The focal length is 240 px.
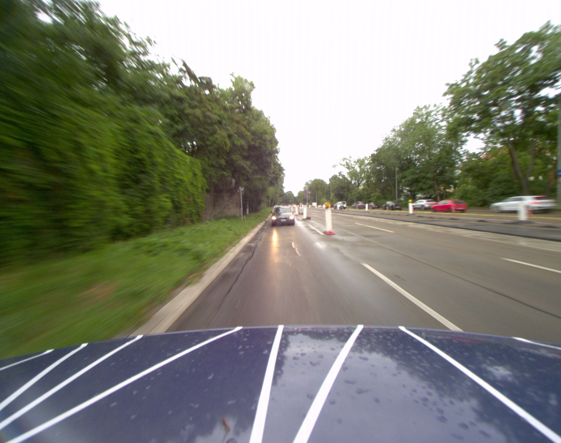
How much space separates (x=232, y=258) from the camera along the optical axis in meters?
7.12

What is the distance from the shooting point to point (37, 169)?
16.9 feet

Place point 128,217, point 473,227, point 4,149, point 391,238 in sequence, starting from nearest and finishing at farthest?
1. point 4,149
2. point 128,217
3. point 391,238
4. point 473,227

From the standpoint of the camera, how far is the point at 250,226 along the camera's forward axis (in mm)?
15647

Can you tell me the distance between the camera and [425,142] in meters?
43.0

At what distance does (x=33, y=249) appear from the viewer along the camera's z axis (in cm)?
510

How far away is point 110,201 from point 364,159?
214 ft

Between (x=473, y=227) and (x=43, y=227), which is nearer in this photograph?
(x=43, y=227)

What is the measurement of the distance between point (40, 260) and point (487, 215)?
26.2m

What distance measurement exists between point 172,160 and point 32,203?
5.80 metres

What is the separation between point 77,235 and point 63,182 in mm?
1410

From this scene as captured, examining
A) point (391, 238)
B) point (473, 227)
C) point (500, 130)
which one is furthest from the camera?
point (500, 130)

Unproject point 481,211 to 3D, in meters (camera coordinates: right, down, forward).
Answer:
(20.19, -1.03, 23.45)

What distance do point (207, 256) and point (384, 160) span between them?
4604cm

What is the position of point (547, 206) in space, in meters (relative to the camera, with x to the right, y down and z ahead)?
(20.77, -1.18, 18.14)

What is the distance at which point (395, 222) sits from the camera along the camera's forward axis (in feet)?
55.4

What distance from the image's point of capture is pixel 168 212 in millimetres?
8717

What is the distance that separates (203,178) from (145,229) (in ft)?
20.9

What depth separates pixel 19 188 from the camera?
4801 millimetres

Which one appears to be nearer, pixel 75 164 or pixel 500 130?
pixel 75 164

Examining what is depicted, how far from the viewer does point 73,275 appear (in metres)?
4.44

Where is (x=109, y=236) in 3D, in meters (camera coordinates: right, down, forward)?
(-5.40, 0.46, 7.51)
